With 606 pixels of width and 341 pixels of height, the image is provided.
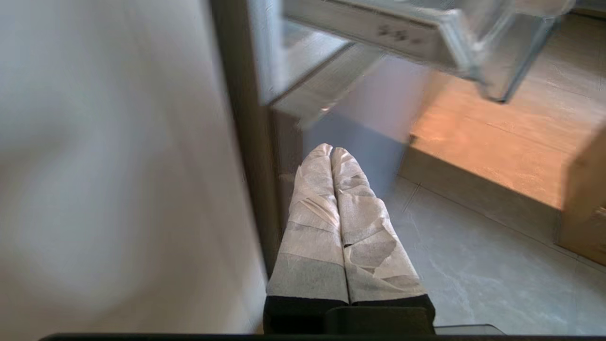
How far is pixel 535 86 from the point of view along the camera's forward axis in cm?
177.3

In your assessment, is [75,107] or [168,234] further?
[168,234]

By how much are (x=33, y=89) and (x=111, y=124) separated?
5.2cm

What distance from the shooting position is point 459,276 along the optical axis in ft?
3.427

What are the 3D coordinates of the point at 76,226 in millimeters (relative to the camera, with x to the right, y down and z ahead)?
(-161, 40, 216)

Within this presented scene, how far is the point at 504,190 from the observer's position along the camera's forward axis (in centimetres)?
128.2

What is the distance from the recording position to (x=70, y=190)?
204mm

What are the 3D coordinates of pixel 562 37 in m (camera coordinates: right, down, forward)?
(1.815, -0.930, 2.155)

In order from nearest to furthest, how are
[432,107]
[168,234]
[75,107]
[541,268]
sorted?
1. [75,107]
2. [168,234]
3. [541,268]
4. [432,107]

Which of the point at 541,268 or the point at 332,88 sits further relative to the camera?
the point at 541,268

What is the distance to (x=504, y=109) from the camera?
1.639 meters

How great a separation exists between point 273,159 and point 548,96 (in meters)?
1.978

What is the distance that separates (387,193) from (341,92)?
93.1cm

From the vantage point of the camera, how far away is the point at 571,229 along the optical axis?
1.063m

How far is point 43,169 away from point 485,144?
1646 mm

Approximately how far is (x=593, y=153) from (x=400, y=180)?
728 mm

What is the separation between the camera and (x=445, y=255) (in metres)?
1.095

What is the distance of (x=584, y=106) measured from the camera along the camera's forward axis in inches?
65.23

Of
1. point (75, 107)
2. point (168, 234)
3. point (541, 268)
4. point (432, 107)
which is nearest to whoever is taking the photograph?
point (75, 107)

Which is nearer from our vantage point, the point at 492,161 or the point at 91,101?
the point at 91,101

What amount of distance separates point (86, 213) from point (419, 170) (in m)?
1.317

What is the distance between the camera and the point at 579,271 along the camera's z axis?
3.463 ft

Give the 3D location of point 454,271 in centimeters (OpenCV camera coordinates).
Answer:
(52.6, 34.8, 105.7)
